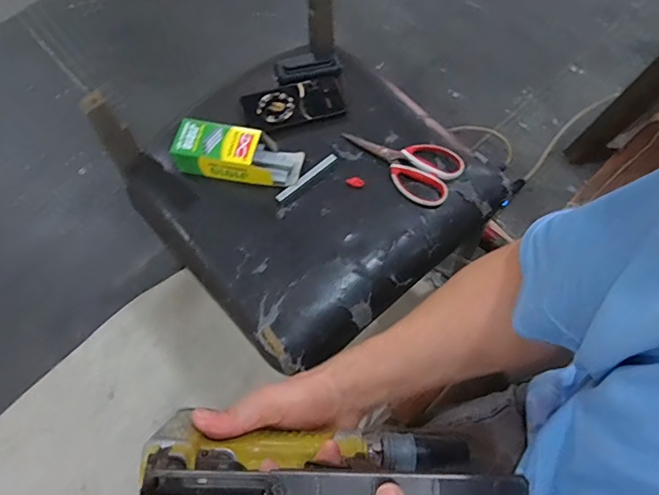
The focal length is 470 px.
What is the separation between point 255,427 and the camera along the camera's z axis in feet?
1.226

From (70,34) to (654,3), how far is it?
184.6cm

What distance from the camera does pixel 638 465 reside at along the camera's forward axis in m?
0.209

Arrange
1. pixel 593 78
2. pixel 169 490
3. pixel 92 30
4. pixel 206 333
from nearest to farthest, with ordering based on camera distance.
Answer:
pixel 169 490, pixel 206 333, pixel 593 78, pixel 92 30

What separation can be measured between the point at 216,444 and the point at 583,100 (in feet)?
4.581

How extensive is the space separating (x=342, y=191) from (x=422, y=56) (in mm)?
877

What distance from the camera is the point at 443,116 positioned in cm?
141.5

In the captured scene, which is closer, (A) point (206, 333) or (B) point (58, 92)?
(A) point (206, 333)

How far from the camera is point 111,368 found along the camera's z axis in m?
1.036

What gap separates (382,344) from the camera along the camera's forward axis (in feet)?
1.335

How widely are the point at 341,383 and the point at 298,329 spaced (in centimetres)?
21.3

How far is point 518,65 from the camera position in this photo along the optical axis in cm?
137.6

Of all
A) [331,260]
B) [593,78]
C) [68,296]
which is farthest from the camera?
[593,78]

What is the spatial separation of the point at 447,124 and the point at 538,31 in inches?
18.33

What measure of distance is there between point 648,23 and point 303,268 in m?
1.444

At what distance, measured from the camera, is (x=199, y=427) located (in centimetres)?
36.1

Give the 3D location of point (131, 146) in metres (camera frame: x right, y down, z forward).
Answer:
(-0.296, -0.150, 0.696)

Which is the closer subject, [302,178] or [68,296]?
[302,178]

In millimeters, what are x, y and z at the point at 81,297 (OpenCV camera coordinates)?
(-621, 126, 1167)

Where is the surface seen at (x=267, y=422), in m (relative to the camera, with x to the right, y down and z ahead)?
(-0.051, 0.142, 0.378)

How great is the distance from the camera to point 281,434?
0.383 meters

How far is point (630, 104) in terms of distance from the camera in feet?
3.707

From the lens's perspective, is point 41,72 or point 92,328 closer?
point 92,328
